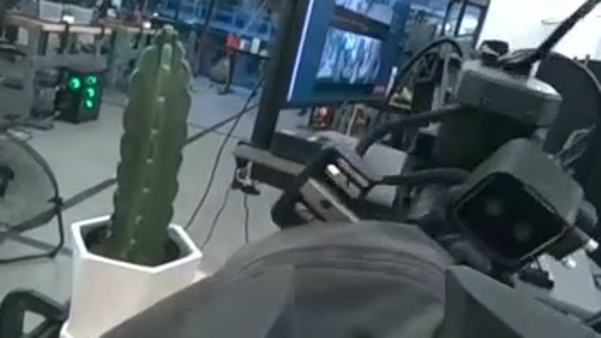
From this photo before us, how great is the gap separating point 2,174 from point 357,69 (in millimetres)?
1755

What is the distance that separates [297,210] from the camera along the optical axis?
0.29m

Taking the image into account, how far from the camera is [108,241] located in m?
0.60

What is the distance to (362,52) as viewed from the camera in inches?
54.66

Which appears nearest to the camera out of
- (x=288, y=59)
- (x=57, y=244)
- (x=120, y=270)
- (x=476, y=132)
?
(x=476, y=132)

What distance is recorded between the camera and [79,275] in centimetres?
58.4

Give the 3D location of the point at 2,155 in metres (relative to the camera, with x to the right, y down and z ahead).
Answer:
(-1.276, -0.057, 2.398)

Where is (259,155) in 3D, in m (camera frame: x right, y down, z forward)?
(-0.087, -0.028, 1.188)

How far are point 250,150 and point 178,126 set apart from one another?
61.1 cm

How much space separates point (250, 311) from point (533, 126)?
273mm

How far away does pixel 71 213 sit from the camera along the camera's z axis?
9.999 feet

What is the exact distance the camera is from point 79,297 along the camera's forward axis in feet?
1.94

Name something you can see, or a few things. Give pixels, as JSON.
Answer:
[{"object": "hat", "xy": [324, 299]}]

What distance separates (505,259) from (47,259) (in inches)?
102.02

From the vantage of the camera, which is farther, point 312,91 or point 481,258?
point 312,91

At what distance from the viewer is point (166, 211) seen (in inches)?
24.06

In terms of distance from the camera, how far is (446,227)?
282mm
